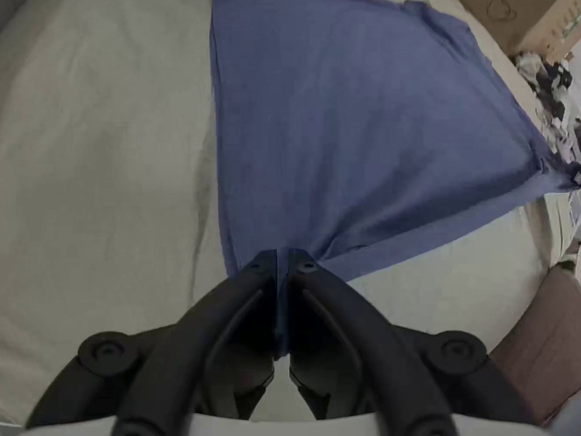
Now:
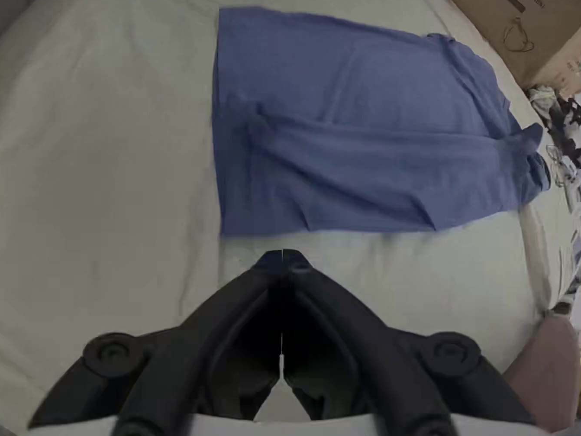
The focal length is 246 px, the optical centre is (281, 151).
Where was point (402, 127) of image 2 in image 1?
[391, 95]
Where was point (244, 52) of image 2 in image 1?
[235, 33]
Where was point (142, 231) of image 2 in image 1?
[151, 206]
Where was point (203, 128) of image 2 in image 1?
[203, 105]
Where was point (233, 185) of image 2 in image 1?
[235, 155]
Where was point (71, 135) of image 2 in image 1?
[74, 125]
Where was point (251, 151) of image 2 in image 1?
[250, 123]
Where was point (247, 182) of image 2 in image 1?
[248, 151]
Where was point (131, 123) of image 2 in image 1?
[132, 107]
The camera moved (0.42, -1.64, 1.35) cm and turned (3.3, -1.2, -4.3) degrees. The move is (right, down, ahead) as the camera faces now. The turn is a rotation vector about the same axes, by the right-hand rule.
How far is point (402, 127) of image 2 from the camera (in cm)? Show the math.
In image 1: (391, 95)
Lens distortion: too large to triangulate
Estimated depth: about 29.6 cm
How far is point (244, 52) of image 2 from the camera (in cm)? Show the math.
In image 1: (235, 33)
Lens distortion: too large to triangulate
Estimated depth: about 30.2 cm
